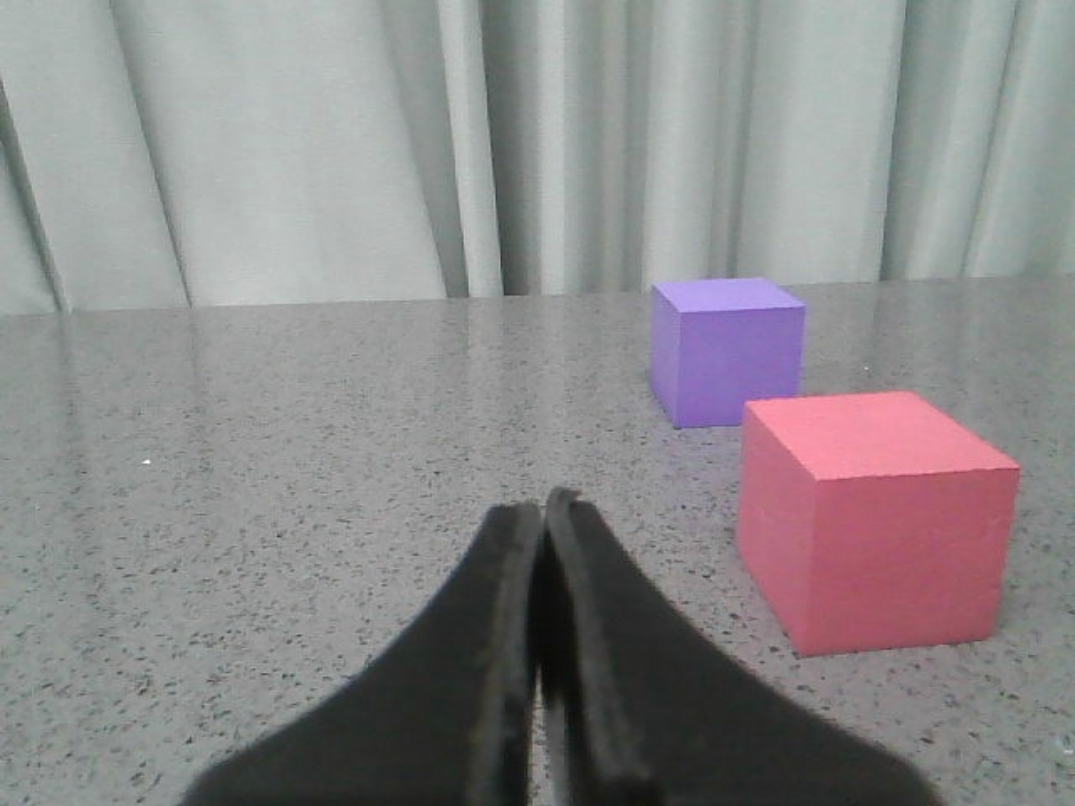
Depth estimate for the pinkish-red cube at (875, 504), please. (Unit: inches) 9.1in
How wide is the pinkish-red cube at (875, 504) from the gripper's point of view? (Unit: inches) 3.4in
